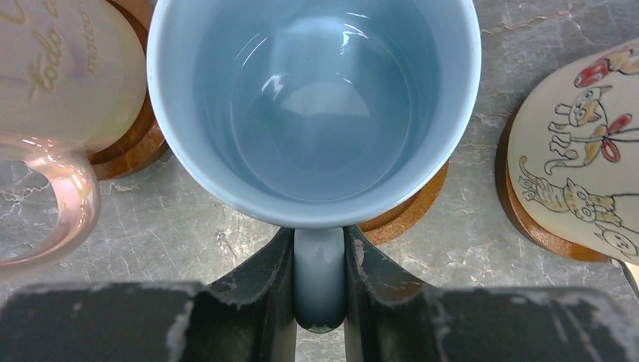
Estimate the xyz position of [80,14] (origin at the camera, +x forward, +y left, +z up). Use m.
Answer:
(0.120, 0.091, 0.062)

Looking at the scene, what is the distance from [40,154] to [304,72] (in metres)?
0.117

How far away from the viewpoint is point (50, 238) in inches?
5.37

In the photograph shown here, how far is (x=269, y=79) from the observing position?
146 millimetres

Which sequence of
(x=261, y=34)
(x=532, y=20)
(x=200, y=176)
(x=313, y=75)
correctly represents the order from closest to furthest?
(x=200, y=176)
(x=261, y=34)
(x=313, y=75)
(x=532, y=20)

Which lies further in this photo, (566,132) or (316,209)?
(566,132)

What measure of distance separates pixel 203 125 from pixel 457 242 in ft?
0.511

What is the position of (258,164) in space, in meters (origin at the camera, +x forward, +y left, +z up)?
(0.145, 0.030, 0.008)

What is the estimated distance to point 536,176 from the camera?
153 mm

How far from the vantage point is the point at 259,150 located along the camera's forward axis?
14.9 centimetres

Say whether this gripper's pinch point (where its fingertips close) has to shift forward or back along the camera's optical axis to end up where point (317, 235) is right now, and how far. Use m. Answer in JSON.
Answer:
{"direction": "back", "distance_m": 0.042}

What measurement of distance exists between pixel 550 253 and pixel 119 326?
227 millimetres

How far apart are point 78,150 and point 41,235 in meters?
0.080

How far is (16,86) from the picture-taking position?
0.098 m

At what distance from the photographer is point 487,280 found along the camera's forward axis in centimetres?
19.5

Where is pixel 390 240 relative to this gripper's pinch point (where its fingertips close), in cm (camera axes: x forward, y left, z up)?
(4.2, -4.1, -1.5)

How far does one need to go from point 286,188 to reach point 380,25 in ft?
0.253

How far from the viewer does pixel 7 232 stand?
0.187m

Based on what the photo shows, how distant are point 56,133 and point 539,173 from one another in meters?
0.209

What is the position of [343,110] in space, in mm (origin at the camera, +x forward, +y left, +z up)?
(155, -9, 34)

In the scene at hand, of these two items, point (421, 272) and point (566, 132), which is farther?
point (421, 272)

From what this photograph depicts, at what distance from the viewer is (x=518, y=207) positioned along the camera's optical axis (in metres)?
0.181

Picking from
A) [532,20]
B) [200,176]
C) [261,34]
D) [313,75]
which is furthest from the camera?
[532,20]

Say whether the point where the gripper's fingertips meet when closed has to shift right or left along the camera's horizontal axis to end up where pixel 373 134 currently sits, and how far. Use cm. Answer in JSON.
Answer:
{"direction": "right", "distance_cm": 2.5}

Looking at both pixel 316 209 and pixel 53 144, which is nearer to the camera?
pixel 316 209

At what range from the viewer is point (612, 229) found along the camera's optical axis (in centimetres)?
12.2

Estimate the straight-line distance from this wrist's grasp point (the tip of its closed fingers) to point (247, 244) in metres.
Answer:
0.062
